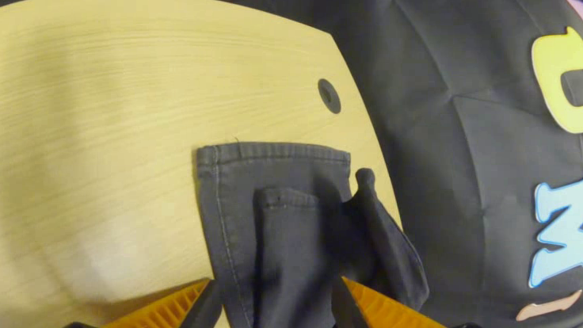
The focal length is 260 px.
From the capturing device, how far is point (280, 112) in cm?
27.2

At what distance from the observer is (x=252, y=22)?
0.284m

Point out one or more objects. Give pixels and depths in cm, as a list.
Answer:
- dark legs (283, 258): 19.4 cm
- cuffs (276, 153): 23.1 cm

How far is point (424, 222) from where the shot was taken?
2.055 ft

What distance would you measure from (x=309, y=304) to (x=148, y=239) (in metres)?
0.158

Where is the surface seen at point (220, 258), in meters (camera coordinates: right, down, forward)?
(-0.049, 0.075, 0.161)

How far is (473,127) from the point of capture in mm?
523

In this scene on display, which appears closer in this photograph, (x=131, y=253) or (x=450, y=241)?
(x=131, y=253)

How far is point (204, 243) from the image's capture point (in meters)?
0.158

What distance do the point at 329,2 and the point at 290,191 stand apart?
783 mm

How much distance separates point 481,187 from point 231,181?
648mm

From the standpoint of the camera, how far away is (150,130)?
149 mm

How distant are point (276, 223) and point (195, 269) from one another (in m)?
0.079

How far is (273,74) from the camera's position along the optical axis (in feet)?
0.934

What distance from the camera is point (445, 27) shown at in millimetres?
501

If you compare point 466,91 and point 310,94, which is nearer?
point 310,94

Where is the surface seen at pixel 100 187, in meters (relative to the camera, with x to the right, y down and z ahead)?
(-0.107, 0.014, 0.113)

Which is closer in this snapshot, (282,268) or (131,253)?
(131,253)
